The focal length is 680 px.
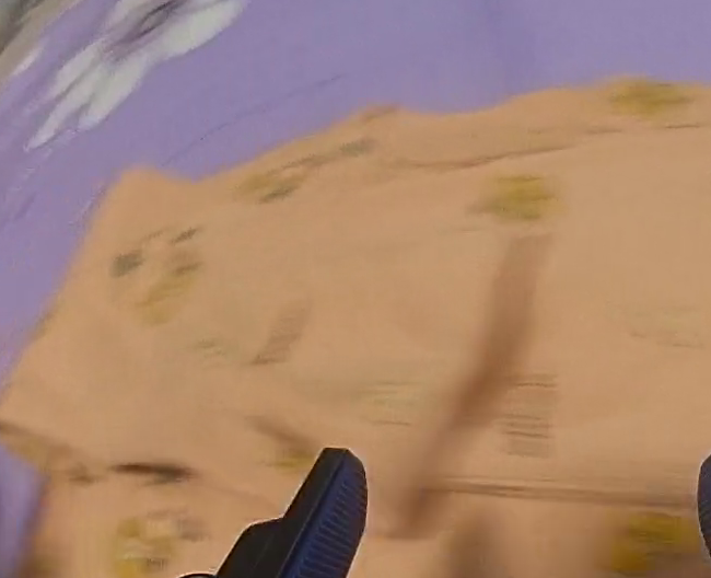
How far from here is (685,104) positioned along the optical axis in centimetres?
21.5

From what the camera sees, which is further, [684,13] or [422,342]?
[684,13]

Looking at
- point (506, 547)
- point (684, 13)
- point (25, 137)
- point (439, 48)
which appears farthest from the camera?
point (25, 137)

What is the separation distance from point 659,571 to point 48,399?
0.26m

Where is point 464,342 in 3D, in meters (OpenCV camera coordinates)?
(0.034, 0.017, 0.208)

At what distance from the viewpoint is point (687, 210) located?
0.633ft

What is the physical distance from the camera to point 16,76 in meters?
0.62

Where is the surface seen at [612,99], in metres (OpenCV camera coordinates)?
(0.094, -0.072, 0.233)

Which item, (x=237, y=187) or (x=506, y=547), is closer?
(x=506, y=547)

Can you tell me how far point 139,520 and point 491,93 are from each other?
221 millimetres

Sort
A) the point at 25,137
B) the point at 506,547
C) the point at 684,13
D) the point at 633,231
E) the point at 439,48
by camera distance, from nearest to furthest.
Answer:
the point at 506,547, the point at 633,231, the point at 684,13, the point at 439,48, the point at 25,137

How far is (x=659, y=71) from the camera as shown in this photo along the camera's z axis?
0.24 meters

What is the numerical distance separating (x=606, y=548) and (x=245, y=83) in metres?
0.32

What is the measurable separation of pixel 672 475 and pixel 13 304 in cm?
36.6

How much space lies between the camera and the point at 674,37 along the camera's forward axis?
0.813ft

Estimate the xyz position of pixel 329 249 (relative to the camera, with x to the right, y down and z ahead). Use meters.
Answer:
(-0.010, -0.015, 0.261)

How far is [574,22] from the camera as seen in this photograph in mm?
281

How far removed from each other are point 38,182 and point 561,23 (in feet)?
1.22

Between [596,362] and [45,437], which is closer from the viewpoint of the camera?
[596,362]

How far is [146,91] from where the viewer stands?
0.45 meters

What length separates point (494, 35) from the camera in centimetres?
30.0

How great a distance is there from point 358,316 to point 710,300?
0.383ft

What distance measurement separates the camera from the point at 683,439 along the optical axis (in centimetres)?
15.7
